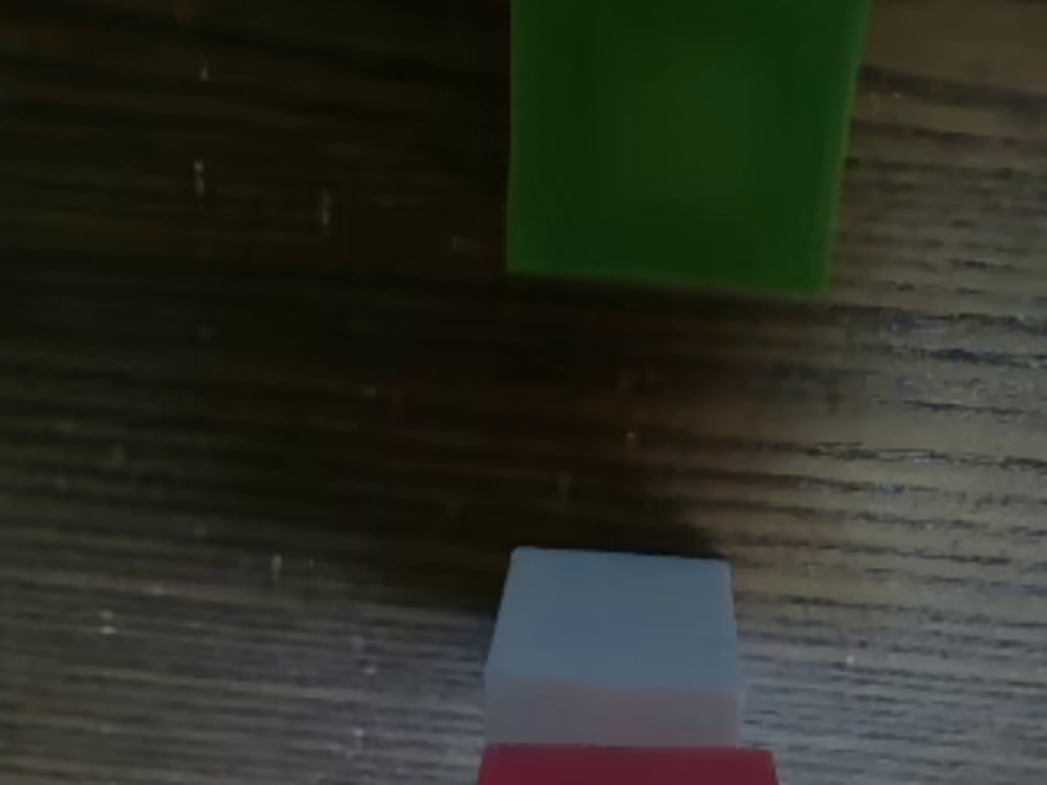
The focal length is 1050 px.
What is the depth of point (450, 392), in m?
0.116
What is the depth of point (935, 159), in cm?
10.4
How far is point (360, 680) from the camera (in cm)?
13.4
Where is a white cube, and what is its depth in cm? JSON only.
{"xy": [618, 647], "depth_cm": 10.5}
